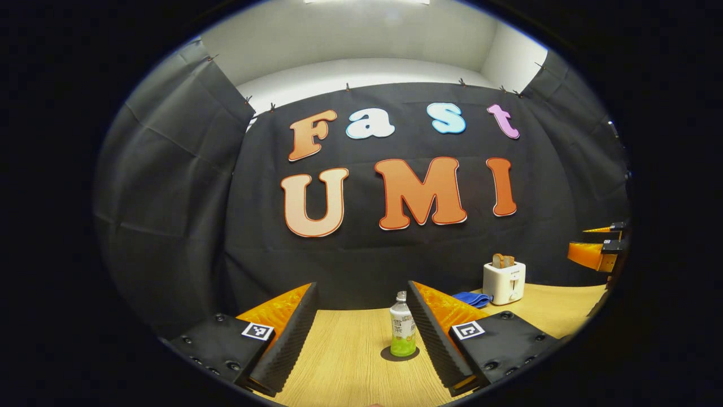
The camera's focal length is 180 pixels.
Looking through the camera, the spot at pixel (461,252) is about 25 in away.
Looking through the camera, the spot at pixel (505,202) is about 24 in away.
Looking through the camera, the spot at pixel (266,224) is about 29 in away.
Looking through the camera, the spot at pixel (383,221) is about 26 in away.
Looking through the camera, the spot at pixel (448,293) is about 24 in away.
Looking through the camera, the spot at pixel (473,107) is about 30 in away.
